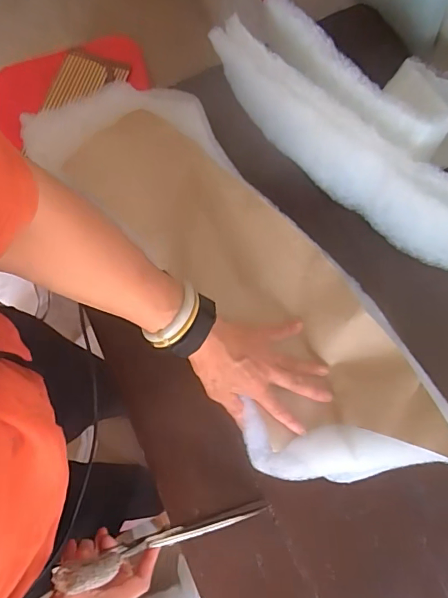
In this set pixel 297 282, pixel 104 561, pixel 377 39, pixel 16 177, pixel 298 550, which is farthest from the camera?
pixel 377 39

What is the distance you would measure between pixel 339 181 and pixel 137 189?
261 millimetres

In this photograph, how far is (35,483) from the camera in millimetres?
344

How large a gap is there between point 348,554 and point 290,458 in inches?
4.75

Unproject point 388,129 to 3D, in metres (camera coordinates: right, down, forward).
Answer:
(0.183, -0.187, 0.509)

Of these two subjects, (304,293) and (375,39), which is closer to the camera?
(304,293)

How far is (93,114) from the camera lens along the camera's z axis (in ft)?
2.073

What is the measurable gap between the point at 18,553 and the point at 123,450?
86.0 cm

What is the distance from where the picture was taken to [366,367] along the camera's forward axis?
1.694 ft

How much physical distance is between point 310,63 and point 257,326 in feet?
1.055

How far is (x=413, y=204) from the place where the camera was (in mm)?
507

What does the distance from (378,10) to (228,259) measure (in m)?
0.431

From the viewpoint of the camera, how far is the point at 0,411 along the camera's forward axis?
1.037ft

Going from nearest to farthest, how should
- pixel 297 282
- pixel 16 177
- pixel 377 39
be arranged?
pixel 16 177, pixel 297 282, pixel 377 39

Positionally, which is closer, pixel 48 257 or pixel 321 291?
pixel 48 257

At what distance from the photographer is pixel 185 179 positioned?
597mm

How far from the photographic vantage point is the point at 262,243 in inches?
22.97

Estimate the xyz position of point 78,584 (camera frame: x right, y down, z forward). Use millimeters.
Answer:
(-124, 244, 377)

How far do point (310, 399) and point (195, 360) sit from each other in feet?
0.501

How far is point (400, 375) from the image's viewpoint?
1.610 ft

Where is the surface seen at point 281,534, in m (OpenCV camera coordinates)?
(0.065, 0.266, 0.495)

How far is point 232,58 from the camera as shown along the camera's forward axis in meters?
0.584

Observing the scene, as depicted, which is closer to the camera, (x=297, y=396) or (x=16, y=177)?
(x=16, y=177)
